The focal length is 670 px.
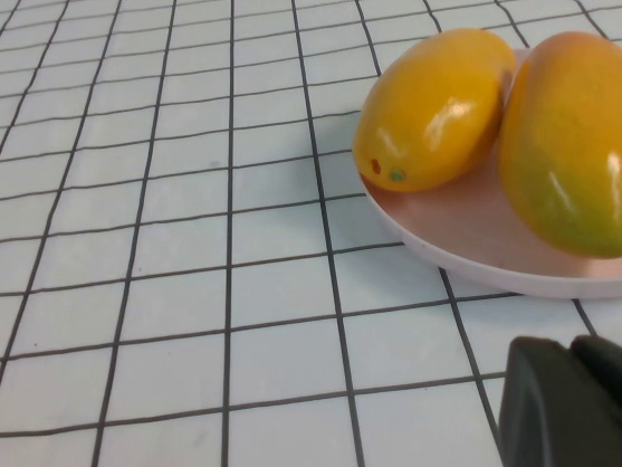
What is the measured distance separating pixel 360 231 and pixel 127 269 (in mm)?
115

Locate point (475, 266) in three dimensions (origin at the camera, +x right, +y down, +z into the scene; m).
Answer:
(0.066, 0.013, 0.274)

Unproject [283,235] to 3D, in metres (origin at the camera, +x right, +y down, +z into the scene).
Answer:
(-0.014, 0.001, 0.332)

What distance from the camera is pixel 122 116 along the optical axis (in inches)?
17.32

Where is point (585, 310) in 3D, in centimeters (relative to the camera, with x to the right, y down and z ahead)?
(11.0, 3.1, 27.5)

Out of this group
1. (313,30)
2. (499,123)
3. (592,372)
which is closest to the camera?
(592,372)

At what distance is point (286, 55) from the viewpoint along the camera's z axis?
1.553ft

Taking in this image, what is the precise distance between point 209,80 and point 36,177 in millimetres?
132

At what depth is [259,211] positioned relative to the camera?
0.349m

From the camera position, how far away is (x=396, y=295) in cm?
29.3

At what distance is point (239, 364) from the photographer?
0.276 metres

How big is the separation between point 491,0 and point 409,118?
23.9 centimetres

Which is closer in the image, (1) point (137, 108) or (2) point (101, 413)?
(2) point (101, 413)

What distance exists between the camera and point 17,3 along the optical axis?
0.618 metres

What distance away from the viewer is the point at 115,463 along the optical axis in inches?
9.80

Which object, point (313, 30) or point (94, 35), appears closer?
point (313, 30)

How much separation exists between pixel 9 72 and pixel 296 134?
0.255 meters

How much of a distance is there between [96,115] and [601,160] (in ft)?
1.033

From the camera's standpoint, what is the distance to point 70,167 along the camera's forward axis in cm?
40.2

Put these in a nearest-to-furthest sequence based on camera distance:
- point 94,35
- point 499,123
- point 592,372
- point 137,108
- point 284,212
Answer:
point 592,372, point 499,123, point 284,212, point 137,108, point 94,35

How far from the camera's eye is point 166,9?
561mm

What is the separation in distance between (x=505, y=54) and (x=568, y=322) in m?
0.146

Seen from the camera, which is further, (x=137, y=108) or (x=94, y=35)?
(x=94, y=35)
